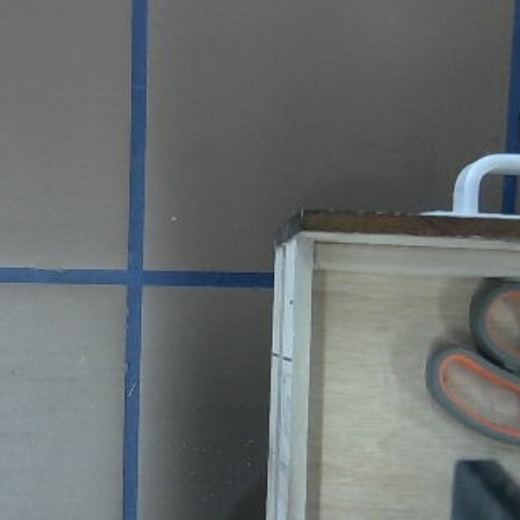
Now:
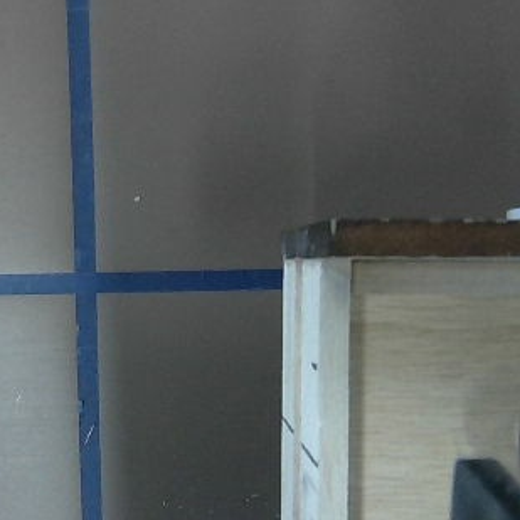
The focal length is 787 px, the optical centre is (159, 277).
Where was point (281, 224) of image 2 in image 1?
[276, 241]
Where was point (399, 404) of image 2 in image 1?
[348, 344]
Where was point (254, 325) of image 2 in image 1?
[255, 313]
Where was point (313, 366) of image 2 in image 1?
[290, 302]
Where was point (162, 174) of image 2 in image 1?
[193, 202]
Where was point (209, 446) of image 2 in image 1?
[219, 402]
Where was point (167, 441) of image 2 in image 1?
[189, 397]
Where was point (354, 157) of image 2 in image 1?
[328, 195]
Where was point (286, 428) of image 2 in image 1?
[274, 357]
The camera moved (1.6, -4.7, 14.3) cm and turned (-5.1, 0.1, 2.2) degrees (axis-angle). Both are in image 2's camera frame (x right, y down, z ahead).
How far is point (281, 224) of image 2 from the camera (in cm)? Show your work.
Match in image 1: (276, 241)
Lens distortion: small
With the camera's turn undone = (276, 241) rotated by (5.1, -0.1, -2.2) degrees = (273, 166)
Shift in y = 166 - 224 = -58 px
Pixels from centre = 166 - 277 = -111 px
Depth = (focal length * move down - pixels from centre * move ahead) / shift = (787 * (-4.7) - (-111) * 14.3) / (-58) = (-3698.9 - (-1587.3)) / (-58) = -2111.6 / (-58) = 36.4 cm
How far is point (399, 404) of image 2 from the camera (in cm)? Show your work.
Match in image 1: (348, 344)
Lens distortion: small
With the camera's turn undone = (348, 344) rotated by (5.1, -0.1, -2.2) degrees = (347, 267)
Shift in y = 267 - 404 = -137 px
Pixels from centre = 267 - 277 = -10 px
Depth = (focal length * move down - pixels from centre * move ahead) / shift = (787 * (-4.7) - (-10) * 14.3) / (-137) = (-3698.9 - (-143)) / (-137) = -3555.9 / (-137) = 26.0 cm
